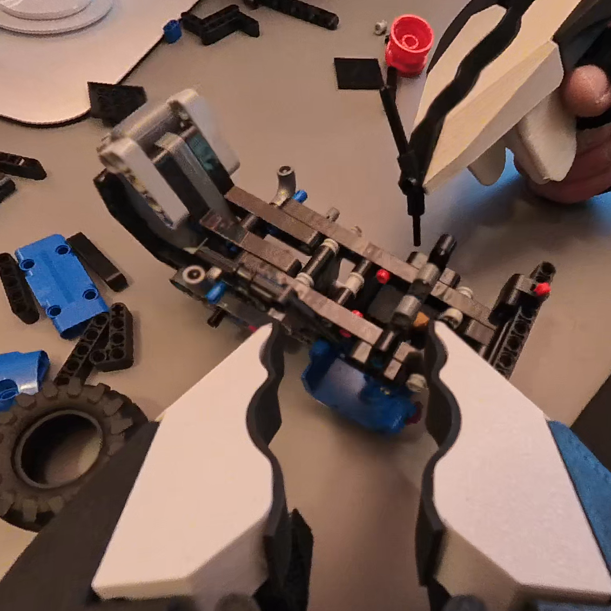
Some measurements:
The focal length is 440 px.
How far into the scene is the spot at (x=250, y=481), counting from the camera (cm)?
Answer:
Around 7.5 centimeters
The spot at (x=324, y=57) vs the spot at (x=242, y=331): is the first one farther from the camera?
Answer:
Yep
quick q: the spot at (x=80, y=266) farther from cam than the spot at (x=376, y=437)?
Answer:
Yep
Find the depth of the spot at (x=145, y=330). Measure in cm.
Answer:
Around 21.8 centimeters
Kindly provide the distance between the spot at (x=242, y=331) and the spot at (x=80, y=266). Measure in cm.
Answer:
Around 8.3 centimeters
